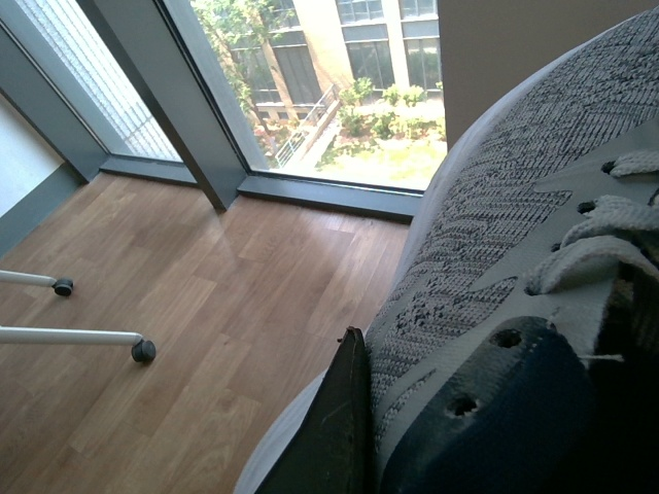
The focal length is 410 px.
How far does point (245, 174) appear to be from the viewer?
145.9cm

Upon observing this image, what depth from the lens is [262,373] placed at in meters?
0.943

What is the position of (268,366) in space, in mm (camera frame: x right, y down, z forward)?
(-142, 264, 951)

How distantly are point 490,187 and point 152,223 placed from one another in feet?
5.093

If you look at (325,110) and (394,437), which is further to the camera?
(325,110)

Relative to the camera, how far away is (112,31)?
0.961 meters

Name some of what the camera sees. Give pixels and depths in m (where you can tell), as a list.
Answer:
- light wooden plank floor (207,308): 1.129 m
- tall dark-framed window (308,94)
- grey knit lace-up sneaker (494,237)

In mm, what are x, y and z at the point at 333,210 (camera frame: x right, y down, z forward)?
(10, -131, 1267)

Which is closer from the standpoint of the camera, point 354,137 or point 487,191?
point 487,191

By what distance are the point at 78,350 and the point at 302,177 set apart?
840mm

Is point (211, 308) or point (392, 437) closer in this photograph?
point (392, 437)

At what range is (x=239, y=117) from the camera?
130.5cm

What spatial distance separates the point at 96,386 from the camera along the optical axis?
1.049m

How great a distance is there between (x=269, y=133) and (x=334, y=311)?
25.19 inches

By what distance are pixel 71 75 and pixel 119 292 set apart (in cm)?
92.3

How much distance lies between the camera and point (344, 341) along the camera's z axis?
95 millimetres

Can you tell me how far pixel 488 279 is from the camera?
8.5cm

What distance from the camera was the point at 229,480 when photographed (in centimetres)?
81.2
